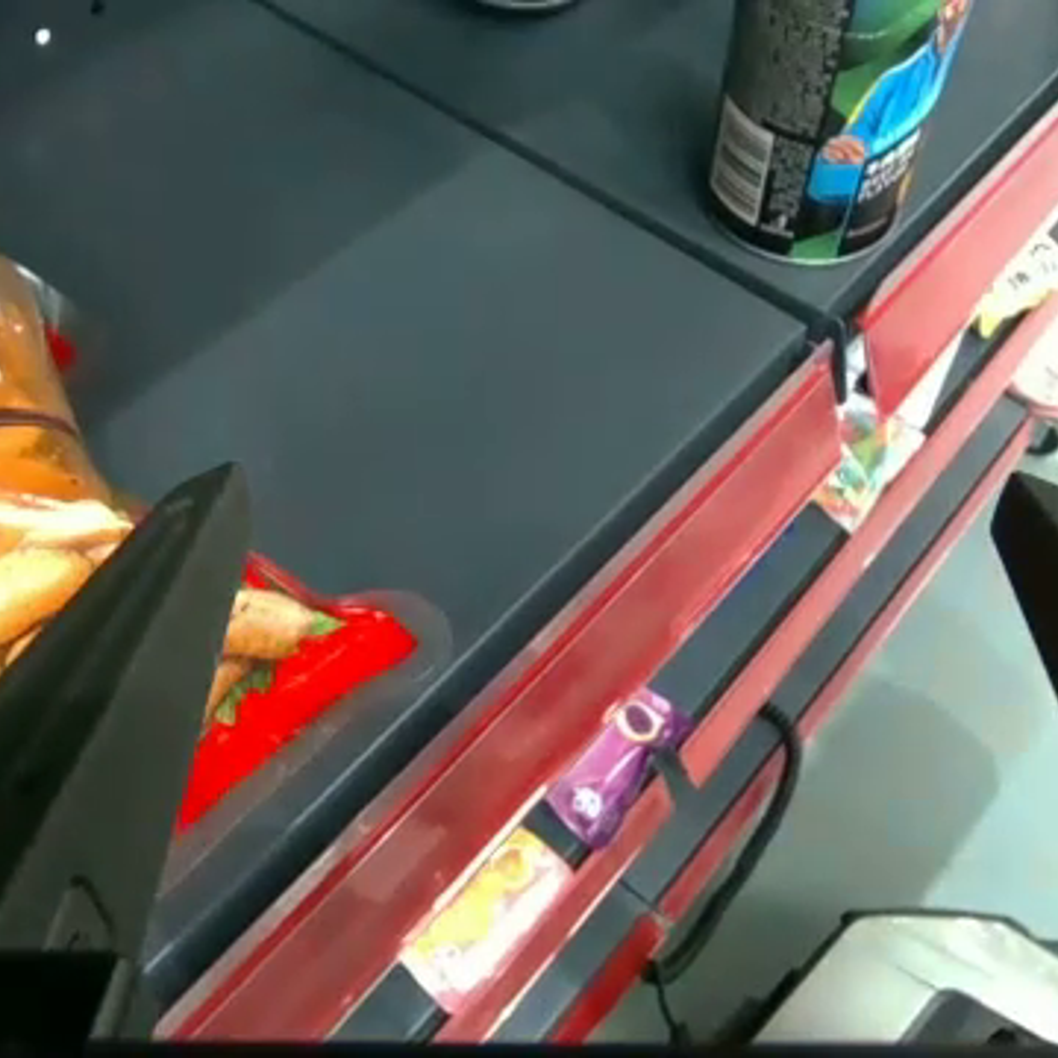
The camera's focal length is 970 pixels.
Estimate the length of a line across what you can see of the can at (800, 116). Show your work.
Actual size ≈ 6.1 cm
Opposite edges: (722, 103), (922, 138)
Size in the image = √((922 − 722)² + (138 − 103)²) = 203 px
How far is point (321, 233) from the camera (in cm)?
32.6
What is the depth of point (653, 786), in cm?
65.0
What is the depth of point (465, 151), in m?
0.349
